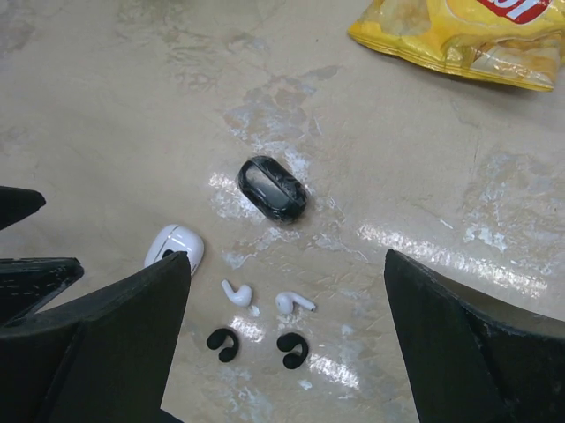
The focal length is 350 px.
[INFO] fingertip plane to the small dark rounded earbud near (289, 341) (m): 0.017
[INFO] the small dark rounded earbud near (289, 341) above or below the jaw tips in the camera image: below
